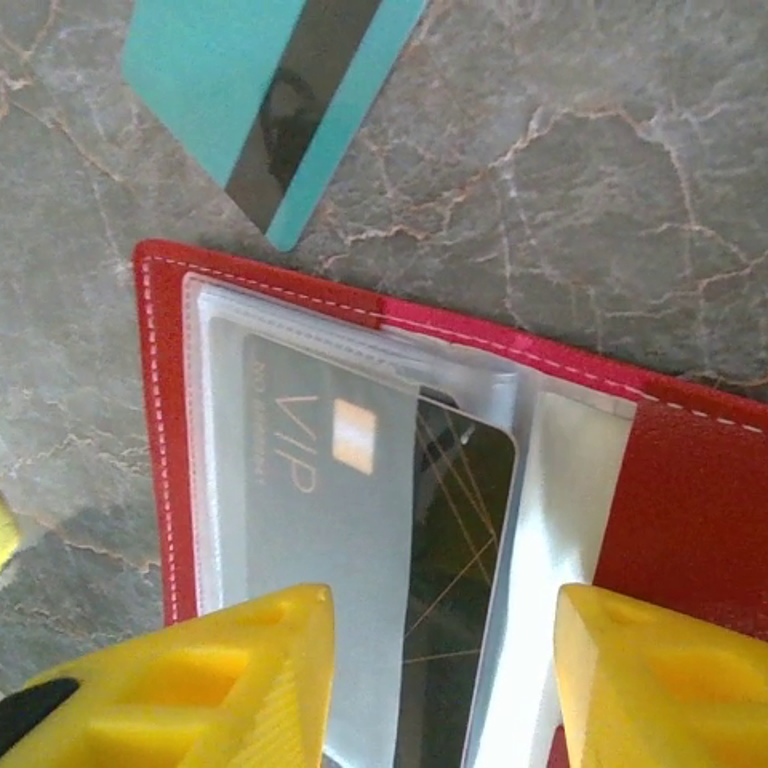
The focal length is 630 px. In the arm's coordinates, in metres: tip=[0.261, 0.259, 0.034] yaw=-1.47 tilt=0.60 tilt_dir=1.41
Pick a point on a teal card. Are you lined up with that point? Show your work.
Teal card: pixel (245, 80)
Going straight down, the gripper lands at: (487, 571)
Offset right in the image ≈ -0.049 m
Offset up in the image ≈ 0.078 m
Image right, in the arm's axes = (cos(yaw), sin(yaw)) = (cos(-1.47), sin(-1.47)) = (0.101, -0.995)
Image up, in the arm's axes = (-sin(yaw), cos(yaw)) = (0.995, 0.101)
Move = offset right × image right + offset up × image up = -0.049 × (0.101, -0.995) + 0.078 × (0.995, 0.101) = (0.073, 0.057) m
Goal = tip + move = (0.261, 0.259) + (0.073, 0.057) = (0.334, 0.316) m
Length of the move = √(0.073² + 0.057²) = 0.093 m
Lined up (within 0.02 m)? 0.093 ≥ 0.02, so no
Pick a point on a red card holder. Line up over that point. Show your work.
Red card holder: pixel (757, 512)
Going straight down, the gripper lands at: (487, 571)
Offset right in the image ≈ 0.037 m
Offset up in the image ≈ 0.021 m
Image right, in the arm's axes = (cos(yaw), sin(yaw)) = (cos(-1.47), sin(-1.47)) = (0.101, -0.995)
Image up, in the arm's axes = (-sin(yaw), cos(yaw)) = (0.995, 0.101)
Move = offset right × image right + offset up × image up = 0.037 × (0.101, -0.995) + 0.021 × (0.995, 0.101) = (0.025, -0.035) m
Goal = tip + move = (0.261, 0.259) + (0.025, -0.035) = (0.286, 0.224) m
Length of the move = √(0.025² + (-0.035)²) = 0.043 m
Lined up already (within 0.02 m)? 0.043 ≥ 0.02, so no
